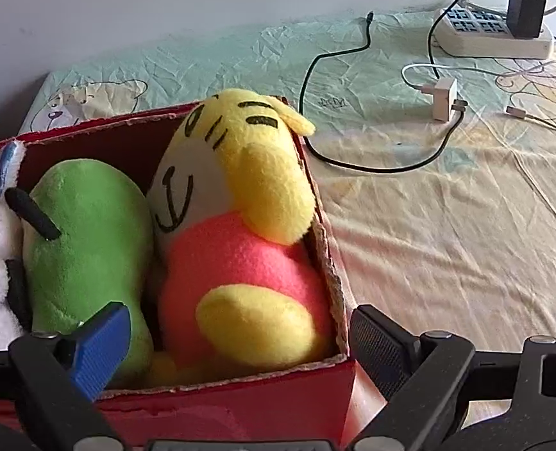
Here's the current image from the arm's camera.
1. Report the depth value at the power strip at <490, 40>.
Maybe 54.2 centimetres.
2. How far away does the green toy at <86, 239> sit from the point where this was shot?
It's roughly 20.8 centimetres from the lens.
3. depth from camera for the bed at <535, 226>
Its depth is about 37.2 centimetres.
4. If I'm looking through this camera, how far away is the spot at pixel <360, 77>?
It's about 54.4 centimetres away.
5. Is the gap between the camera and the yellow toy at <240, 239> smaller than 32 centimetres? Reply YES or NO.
YES.
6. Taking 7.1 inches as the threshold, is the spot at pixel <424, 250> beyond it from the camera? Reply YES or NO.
YES.
